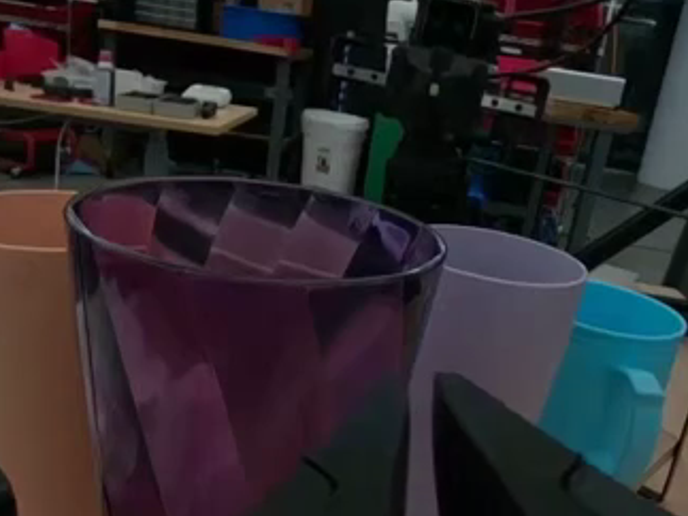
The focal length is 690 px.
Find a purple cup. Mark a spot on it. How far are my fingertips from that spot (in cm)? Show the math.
Where the fingertips would meet: pixel (432, 412), depth ≈ 11.0 cm
Purple cup: pixel (252, 363), depth ≈ 14.5 cm
Ahead = object depth − fingertip depth = 14.5 − 11.0 = 3.5 cm
Right of the fingertips ≈ -3.4 cm
Down from the fingertips ≈ -0.4 cm
Distance = √(ahead² + right² + down²) = √(3.5² + (-3.4)² + (-0.4)²) = 4.9 cm
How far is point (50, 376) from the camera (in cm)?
22.8
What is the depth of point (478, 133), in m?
0.583
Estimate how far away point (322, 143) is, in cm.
463.3
